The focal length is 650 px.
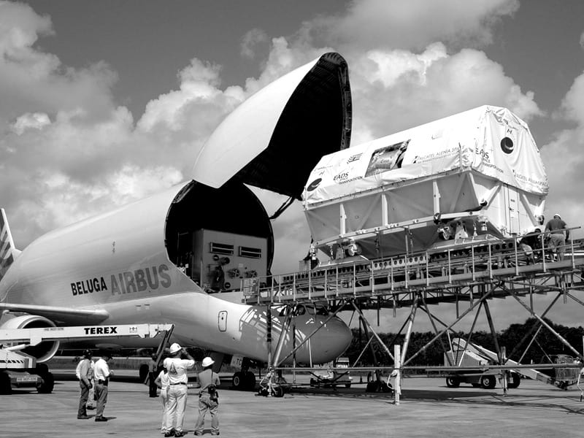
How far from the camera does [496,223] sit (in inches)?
786

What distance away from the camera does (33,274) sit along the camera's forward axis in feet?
122

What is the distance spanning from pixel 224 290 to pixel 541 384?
802 inches

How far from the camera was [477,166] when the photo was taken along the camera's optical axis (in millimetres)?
19484

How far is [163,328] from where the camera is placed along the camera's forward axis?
22.1 m

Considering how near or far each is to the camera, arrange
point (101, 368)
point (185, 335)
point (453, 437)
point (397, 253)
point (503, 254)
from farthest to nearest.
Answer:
point (185, 335), point (397, 253), point (503, 254), point (101, 368), point (453, 437)

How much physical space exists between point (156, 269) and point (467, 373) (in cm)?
1512

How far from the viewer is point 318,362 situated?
25312mm

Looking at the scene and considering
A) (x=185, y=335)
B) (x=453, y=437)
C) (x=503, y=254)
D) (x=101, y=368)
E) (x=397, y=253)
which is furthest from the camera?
(x=185, y=335)

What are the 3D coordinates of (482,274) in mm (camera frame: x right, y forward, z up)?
(5391, 18422, -1583)

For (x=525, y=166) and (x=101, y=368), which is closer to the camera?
(x=101, y=368)

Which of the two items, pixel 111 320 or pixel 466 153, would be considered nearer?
pixel 466 153

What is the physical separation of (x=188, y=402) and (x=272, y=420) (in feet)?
19.6

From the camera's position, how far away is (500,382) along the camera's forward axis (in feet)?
109

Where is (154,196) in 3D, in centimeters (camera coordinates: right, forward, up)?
(-659, 3111, 110)

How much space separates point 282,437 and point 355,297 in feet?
35.0

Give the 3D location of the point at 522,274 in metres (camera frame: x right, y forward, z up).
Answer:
(6.34, 17.88, -1.54)

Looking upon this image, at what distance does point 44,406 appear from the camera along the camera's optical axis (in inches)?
720

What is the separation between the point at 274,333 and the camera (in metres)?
25.2

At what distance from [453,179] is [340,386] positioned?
1470 cm

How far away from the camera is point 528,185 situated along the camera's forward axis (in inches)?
831

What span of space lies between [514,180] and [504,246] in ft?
9.11

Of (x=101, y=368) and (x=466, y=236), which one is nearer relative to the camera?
(x=101, y=368)
